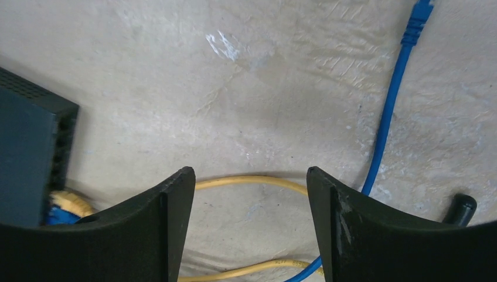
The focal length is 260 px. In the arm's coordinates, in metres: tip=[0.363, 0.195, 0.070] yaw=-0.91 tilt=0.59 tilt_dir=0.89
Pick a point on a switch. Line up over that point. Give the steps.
Switch: pixel (23, 158)
Going straight down, the gripper lands at: (260, 160)
Gap right in the image ~ -0.187 m
Gap up in the image ~ 0.001 m
Image right, in the arm's axes = (cos(yaw), sin(yaw)) = (cos(-0.91), sin(-0.91)) = (0.614, -0.790)
Image up, in the arm's axes = (-sin(yaw), cos(yaw)) = (0.790, 0.614)
Move = gap right * image right + gap up * image up = -0.187 * (0.614, -0.790) + 0.001 * (0.790, 0.614) = (-0.114, 0.148) m
Target = tip + move = (0.363, 0.195) + (-0.114, 0.148) = (0.249, 0.343) m
Distance to move = sqrt((-0.114)**2 + 0.148**2) = 0.187 m
Lined up before moving (within 0.02 m)? 0.187 >= 0.02, so no
